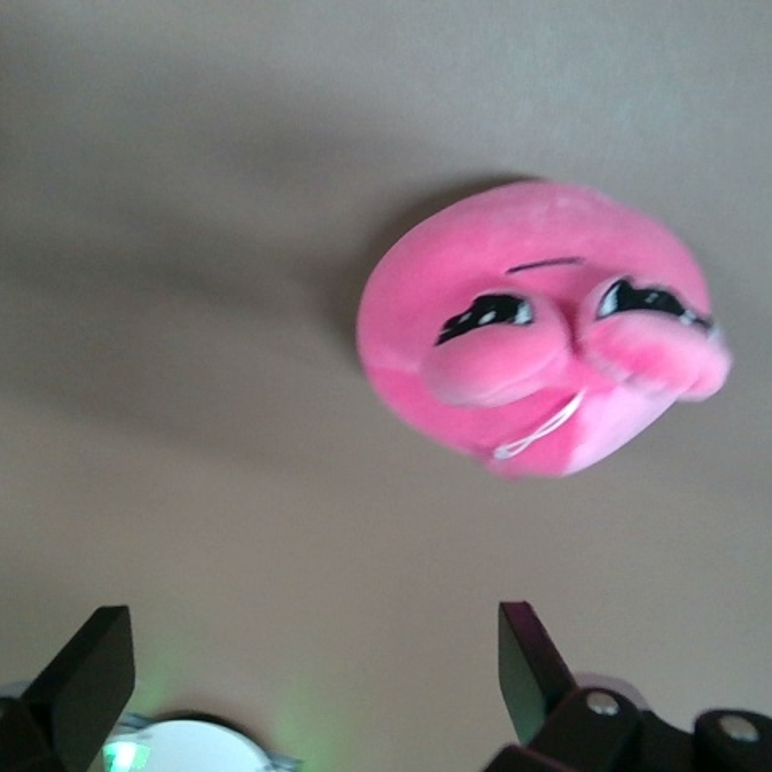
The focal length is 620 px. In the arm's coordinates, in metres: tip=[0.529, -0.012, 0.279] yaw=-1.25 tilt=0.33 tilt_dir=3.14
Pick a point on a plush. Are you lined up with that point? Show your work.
Plush: at (534, 322)
Where the gripper would land: (371, 350)
Error right in the picture ≈ 0.069 m
Error up in the picture ≈ 0.047 m
Picture right, in the arm's axes = (cos(yaw), sin(yaw)) = (cos(-1.25), sin(-1.25)) = (0.315, -0.949)
Picture up, in the arm's axes = (-sin(yaw), cos(yaw)) = (0.949, 0.315)
Move = error right · picture right + error up · picture up = 0.069 · (0.315, -0.949) + 0.047 · (0.949, 0.315) = (0.066, -0.051) m
Goal = tip + move = (0.529, -0.012) + (0.066, -0.051) = (0.595, -0.063) m
Length of the move = √(0.066² + (-0.051)²) = 0.083 m
Lined up (within 0.02 m)? 0.083 ≥ 0.02, so no
